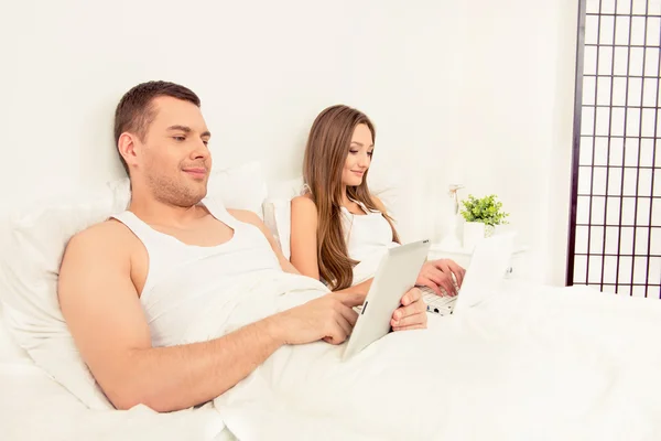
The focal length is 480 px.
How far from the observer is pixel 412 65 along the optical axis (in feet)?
8.79

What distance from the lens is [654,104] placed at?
11.0 ft

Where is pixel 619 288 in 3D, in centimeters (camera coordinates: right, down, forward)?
(212, 50, 349)

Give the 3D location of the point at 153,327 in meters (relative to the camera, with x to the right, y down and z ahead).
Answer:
(-0.37, 0.23, 1.00)

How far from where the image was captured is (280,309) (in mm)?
1050

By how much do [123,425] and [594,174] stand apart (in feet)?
11.6

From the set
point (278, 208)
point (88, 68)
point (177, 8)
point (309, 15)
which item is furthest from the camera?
point (309, 15)

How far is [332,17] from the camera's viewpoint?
6.74 ft

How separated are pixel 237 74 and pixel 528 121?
7.62ft

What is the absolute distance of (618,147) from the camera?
11.1 ft

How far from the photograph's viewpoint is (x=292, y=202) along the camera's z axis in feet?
5.53

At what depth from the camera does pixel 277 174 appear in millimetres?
1803

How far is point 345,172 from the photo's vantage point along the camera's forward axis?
1.85m

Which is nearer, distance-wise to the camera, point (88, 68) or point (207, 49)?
point (88, 68)

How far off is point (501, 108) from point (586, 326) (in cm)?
241

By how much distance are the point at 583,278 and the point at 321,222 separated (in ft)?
8.62

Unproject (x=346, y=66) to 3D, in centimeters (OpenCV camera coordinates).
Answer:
(7, -70, 216)

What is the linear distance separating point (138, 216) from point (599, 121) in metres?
3.33

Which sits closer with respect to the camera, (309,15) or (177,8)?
(177,8)

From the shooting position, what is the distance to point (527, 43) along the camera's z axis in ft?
10.5

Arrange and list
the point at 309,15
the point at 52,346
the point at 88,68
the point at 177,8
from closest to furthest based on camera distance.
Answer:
the point at 52,346, the point at 88,68, the point at 177,8, the point at 309,15

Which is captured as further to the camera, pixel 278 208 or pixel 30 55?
pixel 278 208

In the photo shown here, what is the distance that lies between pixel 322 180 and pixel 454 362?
3.30 feet
